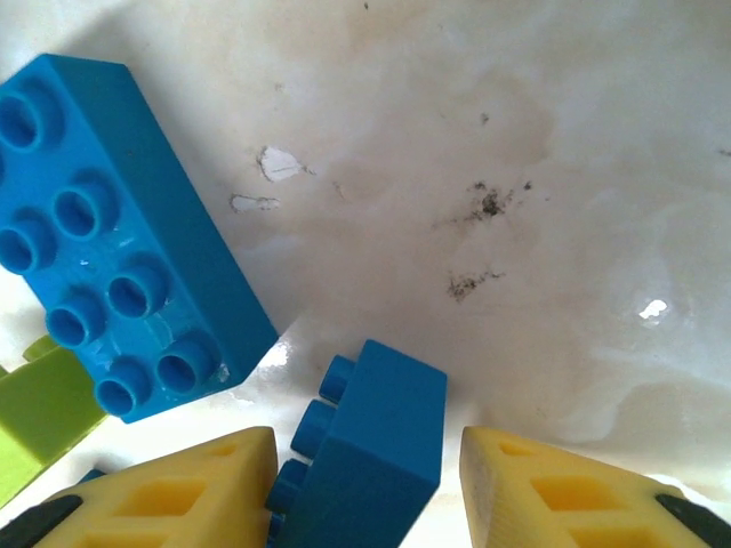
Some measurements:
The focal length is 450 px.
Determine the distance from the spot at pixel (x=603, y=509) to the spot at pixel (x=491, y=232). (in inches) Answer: 1.9 in
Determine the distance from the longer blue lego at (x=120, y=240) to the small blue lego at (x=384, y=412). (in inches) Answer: 2.2 in
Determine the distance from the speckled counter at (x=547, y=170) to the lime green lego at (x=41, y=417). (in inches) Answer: 4.3 in
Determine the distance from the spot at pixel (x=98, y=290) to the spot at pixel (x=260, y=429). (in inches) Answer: 1.6 in
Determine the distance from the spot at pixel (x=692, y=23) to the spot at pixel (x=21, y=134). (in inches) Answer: 4.3 in
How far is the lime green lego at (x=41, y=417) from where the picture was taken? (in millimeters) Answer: 90 mm
